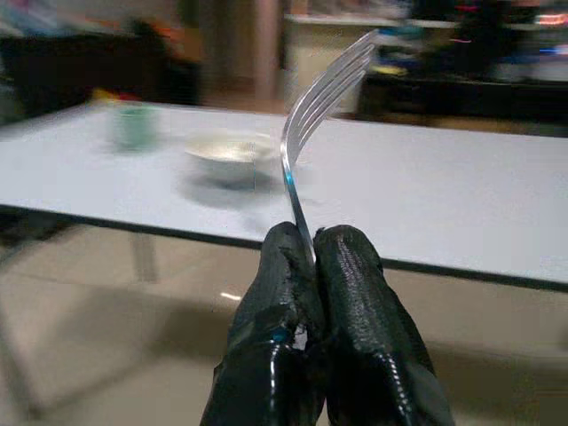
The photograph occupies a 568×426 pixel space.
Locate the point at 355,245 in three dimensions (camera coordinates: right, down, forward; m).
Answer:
(0.016, 0.008, 0.082)

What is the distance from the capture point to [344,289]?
0.226ft

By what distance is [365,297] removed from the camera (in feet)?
0.219

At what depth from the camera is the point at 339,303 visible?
0.067 meters

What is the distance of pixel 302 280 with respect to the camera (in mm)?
70

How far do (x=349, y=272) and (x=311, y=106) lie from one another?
6.5cm

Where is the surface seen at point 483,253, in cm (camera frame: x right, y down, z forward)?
(22.8, 4.9, 41.2)

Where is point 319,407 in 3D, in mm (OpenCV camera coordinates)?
(7, 36, 66)

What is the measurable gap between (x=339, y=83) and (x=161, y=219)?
1.234 ft

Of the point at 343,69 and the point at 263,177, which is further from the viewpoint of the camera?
the point at 263,177

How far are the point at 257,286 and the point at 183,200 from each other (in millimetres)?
452

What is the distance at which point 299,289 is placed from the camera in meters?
0.067

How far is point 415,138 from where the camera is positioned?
0.861 m

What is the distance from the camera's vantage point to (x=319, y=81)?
4.61 inches

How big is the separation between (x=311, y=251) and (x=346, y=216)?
1.312 ft

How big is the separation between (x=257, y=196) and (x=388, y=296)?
0.452 metres

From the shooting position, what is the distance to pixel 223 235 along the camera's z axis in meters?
0.423

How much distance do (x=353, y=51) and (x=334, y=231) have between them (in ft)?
0.222

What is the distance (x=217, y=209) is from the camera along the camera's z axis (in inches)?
18.82
